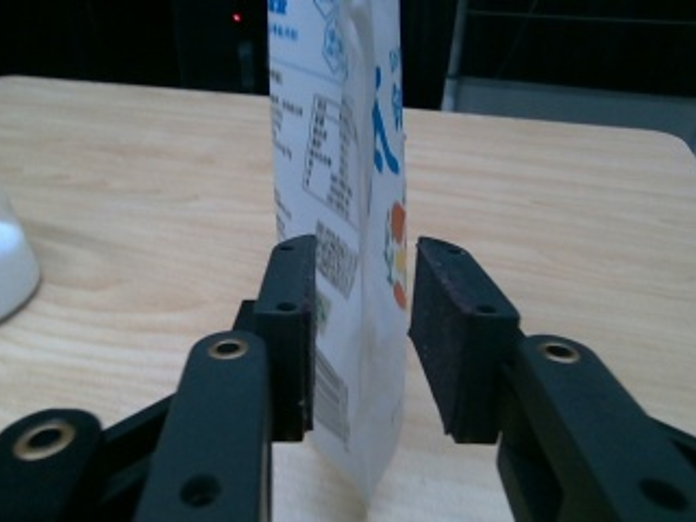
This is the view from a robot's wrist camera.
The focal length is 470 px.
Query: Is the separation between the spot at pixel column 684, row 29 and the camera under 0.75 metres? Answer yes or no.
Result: no
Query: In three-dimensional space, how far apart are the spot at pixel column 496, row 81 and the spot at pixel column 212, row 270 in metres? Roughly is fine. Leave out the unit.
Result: 1.5
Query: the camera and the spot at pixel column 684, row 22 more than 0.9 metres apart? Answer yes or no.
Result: yes
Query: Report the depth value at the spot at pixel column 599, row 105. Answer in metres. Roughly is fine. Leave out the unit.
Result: 1.4
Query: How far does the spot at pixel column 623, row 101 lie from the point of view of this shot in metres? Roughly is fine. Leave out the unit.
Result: 1.4
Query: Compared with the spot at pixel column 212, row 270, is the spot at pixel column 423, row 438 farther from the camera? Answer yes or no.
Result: no
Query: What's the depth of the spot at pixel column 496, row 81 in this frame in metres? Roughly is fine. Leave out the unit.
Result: 1.5
